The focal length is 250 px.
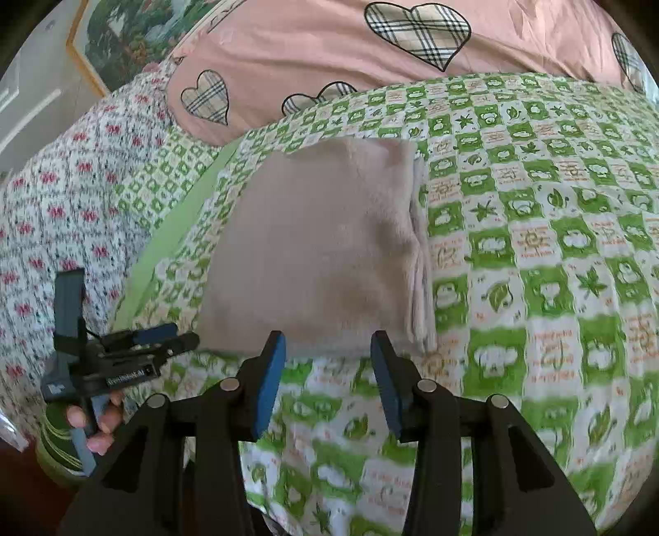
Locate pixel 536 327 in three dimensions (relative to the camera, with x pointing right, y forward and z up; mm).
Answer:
(130, 115, -34)

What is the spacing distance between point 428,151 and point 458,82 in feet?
0.737

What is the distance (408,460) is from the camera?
0.111 m

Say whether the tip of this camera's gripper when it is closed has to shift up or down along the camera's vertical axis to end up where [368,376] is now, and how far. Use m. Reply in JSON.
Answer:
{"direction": "down", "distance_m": 0.039}

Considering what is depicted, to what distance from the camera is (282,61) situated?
417mm

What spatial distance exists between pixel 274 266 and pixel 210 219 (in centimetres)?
34.1

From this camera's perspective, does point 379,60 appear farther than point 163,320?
Yes

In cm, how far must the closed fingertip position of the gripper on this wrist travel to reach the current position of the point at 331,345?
3.7

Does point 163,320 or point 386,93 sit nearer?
point 163,320

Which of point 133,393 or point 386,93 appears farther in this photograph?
point 386,93

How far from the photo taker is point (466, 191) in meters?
0.225

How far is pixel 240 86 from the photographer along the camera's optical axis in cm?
50.0

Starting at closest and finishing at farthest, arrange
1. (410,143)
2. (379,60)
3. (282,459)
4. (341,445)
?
(341,445) < (282,459) < (410,143) < (379,60)

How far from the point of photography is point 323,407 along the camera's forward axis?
0.576 ft

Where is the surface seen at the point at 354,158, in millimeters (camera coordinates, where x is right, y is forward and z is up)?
(31, 273, 133)

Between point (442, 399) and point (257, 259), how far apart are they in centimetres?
20.3

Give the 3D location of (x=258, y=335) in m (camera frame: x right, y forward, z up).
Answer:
(-0.055, 0.195, -0.051)

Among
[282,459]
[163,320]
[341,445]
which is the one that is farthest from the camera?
[163,320]

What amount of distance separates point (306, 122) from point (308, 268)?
43.6 centimetres

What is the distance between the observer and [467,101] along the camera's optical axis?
0.283m

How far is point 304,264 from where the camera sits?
0.693 feet

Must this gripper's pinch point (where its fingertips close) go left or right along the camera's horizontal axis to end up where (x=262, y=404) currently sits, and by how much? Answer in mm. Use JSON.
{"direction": "left", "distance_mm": 23}

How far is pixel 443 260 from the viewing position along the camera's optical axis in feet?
0.642

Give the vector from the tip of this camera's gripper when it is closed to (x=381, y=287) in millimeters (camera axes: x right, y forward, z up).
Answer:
(34, 32, 27)

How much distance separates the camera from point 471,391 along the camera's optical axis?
11.9 centimetres

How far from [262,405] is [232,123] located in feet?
2.557

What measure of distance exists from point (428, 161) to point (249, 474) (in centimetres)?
40.6
